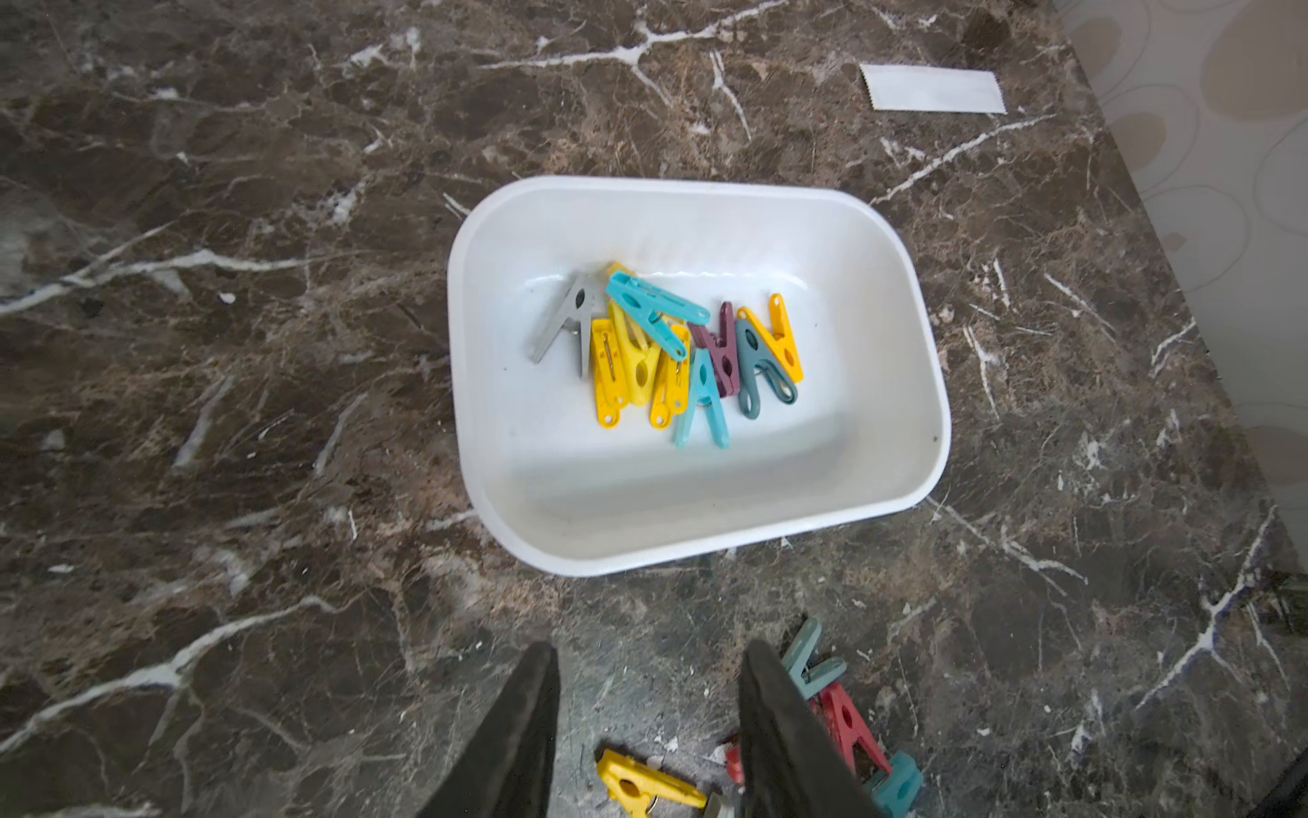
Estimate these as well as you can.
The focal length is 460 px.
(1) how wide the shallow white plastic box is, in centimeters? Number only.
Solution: 16.2
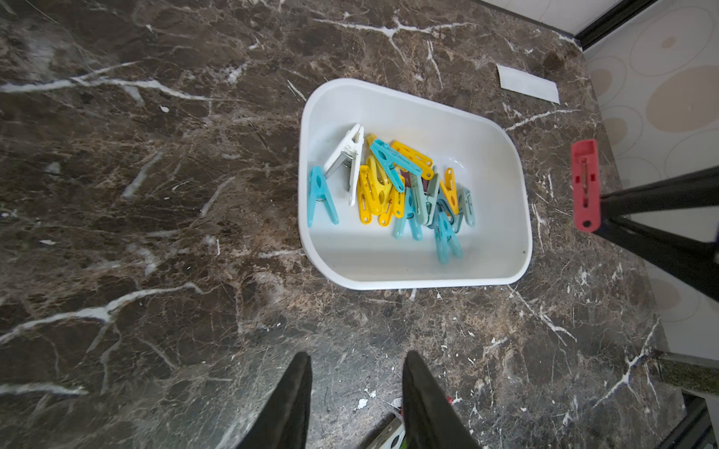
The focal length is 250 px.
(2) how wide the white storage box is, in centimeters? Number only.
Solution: 16.2
